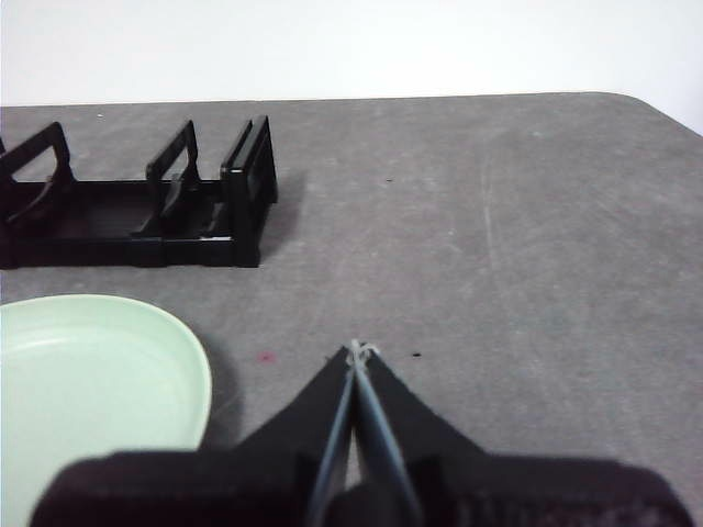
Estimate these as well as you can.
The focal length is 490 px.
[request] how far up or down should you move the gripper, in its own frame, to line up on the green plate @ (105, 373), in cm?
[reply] The gripper's vertical error to the green plate @ (105, 373), expressed in its own frame, is 8.9 cm down.
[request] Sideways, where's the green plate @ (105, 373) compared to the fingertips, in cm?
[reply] Seen from the wrist camera, the green plate @ (105, 373) is offset from the fingertips by 14.4 cm left.
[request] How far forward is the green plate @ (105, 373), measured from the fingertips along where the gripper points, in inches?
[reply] The forward distance from the fingertips along the gripper's axis to the green plate @ (105, 373) is 4.9 in.
